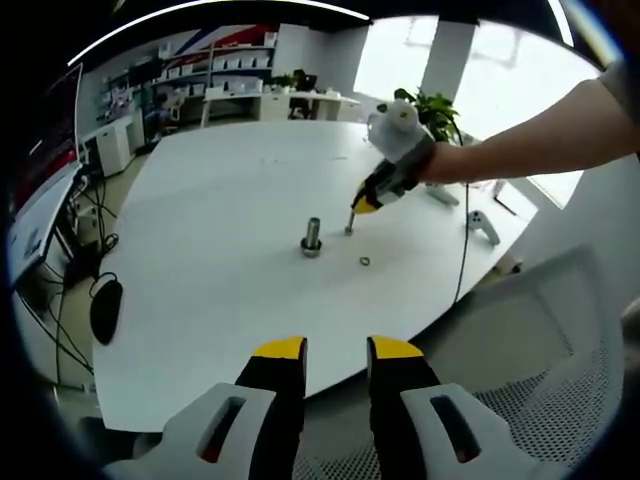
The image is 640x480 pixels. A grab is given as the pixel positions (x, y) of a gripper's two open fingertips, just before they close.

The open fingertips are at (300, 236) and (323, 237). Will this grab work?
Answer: Yes

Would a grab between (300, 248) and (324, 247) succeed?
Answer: No

